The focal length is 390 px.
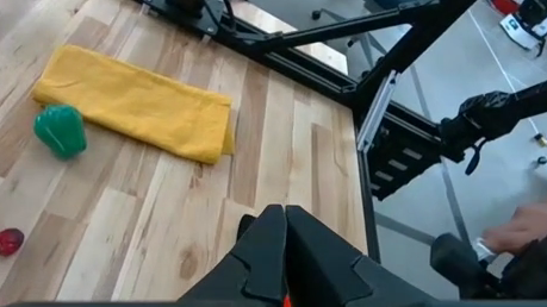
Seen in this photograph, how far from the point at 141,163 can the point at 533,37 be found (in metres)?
6.123

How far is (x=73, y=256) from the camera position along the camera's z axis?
35.0 cm

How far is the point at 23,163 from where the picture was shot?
1.235 ft

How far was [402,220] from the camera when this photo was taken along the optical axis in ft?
7.039

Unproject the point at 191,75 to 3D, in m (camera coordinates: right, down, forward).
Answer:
(-0.127, -0.120, 0.589)

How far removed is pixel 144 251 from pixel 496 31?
19.737ft

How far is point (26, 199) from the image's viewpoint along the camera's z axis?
0.358 metres

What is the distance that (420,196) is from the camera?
7.818 feet

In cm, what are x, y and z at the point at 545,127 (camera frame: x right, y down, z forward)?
(280.9, -26.4, 410.8)

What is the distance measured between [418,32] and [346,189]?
283 millimetres

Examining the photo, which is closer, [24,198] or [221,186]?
[24,198]

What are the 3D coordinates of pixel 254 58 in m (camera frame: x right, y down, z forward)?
(-0.035, -0.171, 0.700)

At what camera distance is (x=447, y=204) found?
2.499 meters

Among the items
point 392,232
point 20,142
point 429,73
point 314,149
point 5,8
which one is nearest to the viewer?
point 20,142

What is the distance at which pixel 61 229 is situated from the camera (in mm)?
358

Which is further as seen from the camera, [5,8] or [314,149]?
[314,149]

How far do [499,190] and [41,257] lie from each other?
3298mm

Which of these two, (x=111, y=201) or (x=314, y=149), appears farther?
(x=314, y=149)

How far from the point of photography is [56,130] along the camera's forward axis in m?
0.378

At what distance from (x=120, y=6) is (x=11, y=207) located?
0.383m

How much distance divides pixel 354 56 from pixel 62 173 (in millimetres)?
2854

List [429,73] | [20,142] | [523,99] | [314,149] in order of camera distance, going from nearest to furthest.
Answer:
[20,142], [314,149], [523,99], [429,73]

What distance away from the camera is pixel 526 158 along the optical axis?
3656 mm
